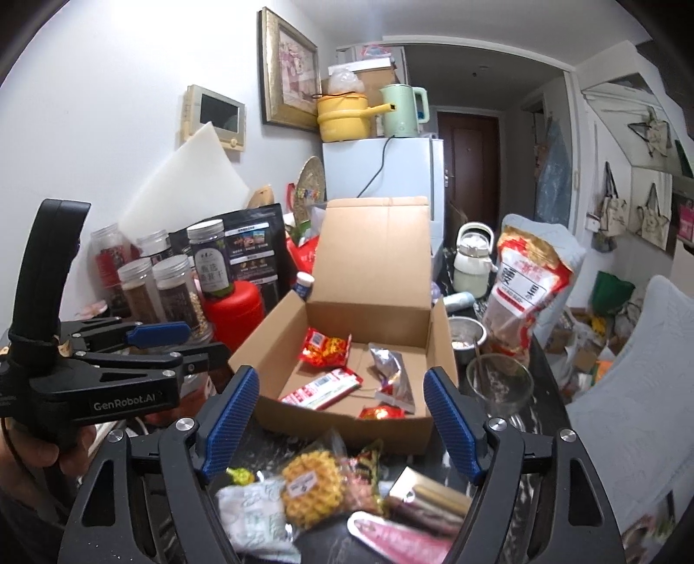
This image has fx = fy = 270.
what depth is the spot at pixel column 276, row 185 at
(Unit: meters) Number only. 0.88
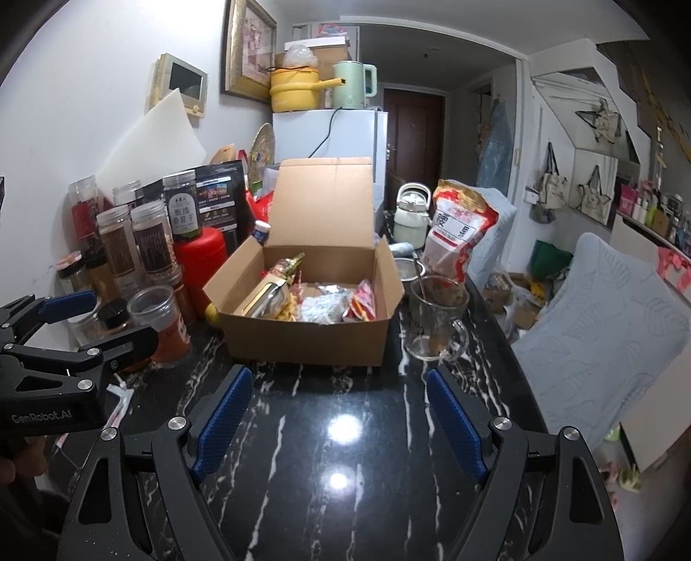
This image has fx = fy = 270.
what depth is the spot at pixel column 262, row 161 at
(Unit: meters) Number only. 0.77
